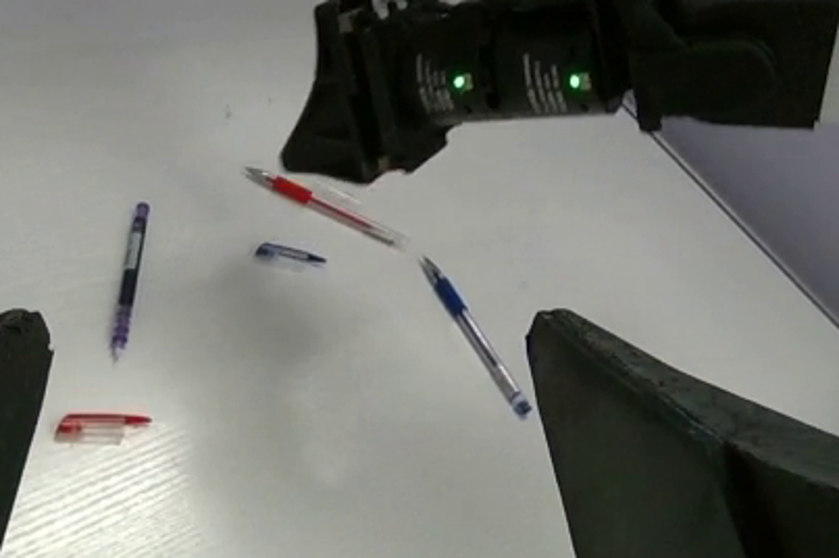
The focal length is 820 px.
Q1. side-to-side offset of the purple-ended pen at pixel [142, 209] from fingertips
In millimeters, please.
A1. left by 110 millimeters

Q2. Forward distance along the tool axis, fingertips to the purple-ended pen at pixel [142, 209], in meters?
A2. 0.276 meters

